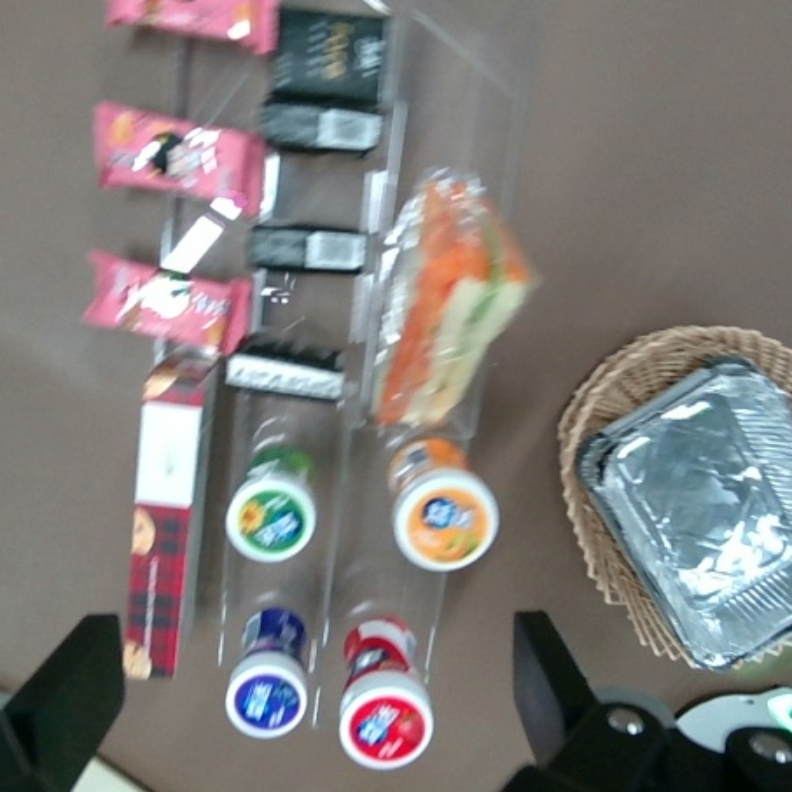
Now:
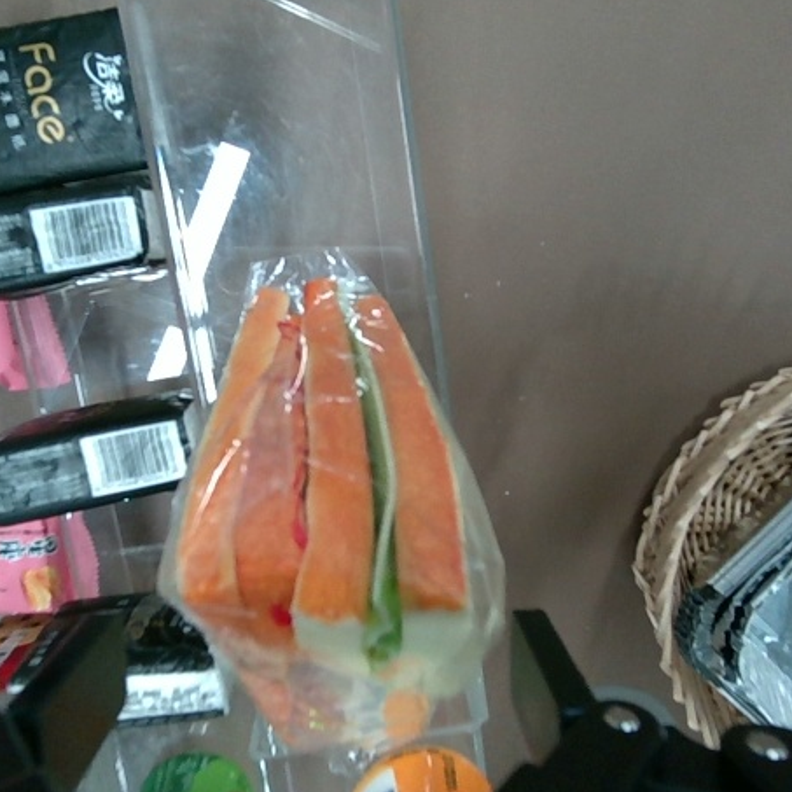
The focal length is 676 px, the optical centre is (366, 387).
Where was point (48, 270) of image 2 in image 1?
[319, 144]
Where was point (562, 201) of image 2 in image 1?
[576, 191]
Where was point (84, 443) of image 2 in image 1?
[314, 236]
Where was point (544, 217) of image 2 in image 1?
[563, 198]
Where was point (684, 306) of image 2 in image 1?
[630, 275]
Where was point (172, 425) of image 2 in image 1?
[359, 238]
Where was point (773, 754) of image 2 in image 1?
on the gripper
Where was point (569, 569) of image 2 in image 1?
[519, 421]
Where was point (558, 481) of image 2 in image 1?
[527, 364]
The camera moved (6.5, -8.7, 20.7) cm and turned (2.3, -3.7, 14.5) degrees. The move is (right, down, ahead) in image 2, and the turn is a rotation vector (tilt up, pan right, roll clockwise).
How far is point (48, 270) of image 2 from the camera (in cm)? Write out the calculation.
Match in image 1: (319, 144)
Lens distortion: small
With the camera's turn undone = (319, 144) rotated by (-2.3, 3.7, -14.5) degrees = (308, 189)
Parallax in x = 308 - 48 = 260 px
Pixels from centre = 308 - 366 = -58 px
Depth = (focal length × move right - pixels from centre × move ahead) / parallax = (676 × 6.5 - (-58) × 20.7) / 260 = (4394 - (-1200.6)) / 260 = 5594.6 / 260 = 21.5 cm
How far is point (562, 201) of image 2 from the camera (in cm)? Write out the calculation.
Match in image 1: (576, 191)
Lens distortion: small
With the camera's turn undone = (576, 191) rotated by (-2.3, 3.7, -14.5) degrees = (568, 164)
Parallax in y = 164 - 201 = -37 px
Pixels from centre = 164 - 387 = -223 px
Depth = (focal length × move down - pixels from centre × move ahead) / parallax = (676 × (-8.7) - (-223) × 20.7) / (-37) = (-5881.2 - (-4616.1)) / (-37) = -1265.1 / (-37) = 34.2 cm
